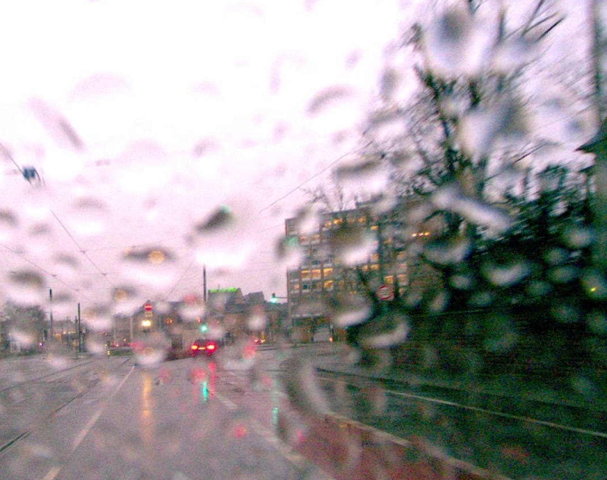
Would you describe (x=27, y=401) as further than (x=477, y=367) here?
No

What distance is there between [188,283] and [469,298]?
18445 mm

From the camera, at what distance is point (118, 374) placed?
34287 mm

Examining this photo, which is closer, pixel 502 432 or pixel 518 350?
pixel 502 432

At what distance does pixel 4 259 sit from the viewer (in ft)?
41.7

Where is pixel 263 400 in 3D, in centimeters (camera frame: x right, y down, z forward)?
(-100, 394, 1374)

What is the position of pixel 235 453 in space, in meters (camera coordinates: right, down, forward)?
(-0.89, 2.80, 7.16)

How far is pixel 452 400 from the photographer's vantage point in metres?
14.1

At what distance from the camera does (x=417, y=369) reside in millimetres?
23211

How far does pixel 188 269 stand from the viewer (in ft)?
120

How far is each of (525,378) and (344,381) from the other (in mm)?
6597

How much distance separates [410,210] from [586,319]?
40.4 ft

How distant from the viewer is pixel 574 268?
23.0 metres

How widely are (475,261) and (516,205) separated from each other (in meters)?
2.82

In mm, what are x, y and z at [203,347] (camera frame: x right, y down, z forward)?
(-7668, 8023, 41697)

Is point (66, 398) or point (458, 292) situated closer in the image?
point (66, 398)

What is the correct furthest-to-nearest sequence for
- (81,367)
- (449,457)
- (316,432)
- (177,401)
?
(177,401) → (81,367) → (316,432) → (449,457)

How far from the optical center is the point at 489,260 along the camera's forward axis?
26.1 meters

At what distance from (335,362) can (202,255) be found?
64.7 feet

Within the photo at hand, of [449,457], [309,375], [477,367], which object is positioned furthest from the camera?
[309,375]

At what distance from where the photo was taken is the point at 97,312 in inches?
1357

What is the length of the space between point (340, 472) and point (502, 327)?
51.4ft

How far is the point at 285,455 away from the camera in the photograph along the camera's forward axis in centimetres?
722
